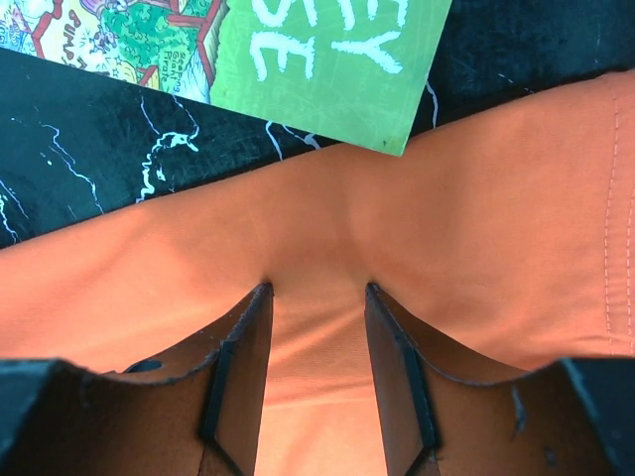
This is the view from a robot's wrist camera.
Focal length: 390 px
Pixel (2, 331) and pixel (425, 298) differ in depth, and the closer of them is pixel (425, 298).
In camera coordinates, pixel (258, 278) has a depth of 15.4 cm.
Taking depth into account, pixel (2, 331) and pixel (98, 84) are 12.7 cm apart.
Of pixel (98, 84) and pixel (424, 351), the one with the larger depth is pixel (98, 84).
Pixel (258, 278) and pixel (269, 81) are 7.9 cm apart.
